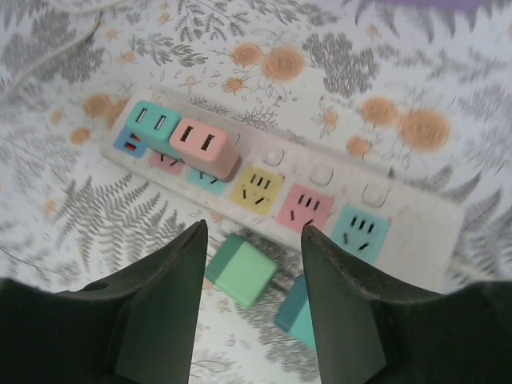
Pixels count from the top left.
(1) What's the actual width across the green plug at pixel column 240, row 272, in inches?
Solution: The green plug at pixel column 240, row 272: about 1.8 inches.
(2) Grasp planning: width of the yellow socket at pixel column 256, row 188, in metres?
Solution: I'd estimate 0.034 metres.
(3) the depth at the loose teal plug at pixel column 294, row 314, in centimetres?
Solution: Estimated at 22.0 centimetres.
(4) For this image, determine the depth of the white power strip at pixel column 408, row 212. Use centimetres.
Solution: Approximately 22.3 centimetres.
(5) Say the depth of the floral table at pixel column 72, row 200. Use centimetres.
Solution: 31.5 centimetres, roughly.
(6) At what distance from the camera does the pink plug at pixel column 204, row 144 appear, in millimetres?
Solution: 220 millimetres or so.
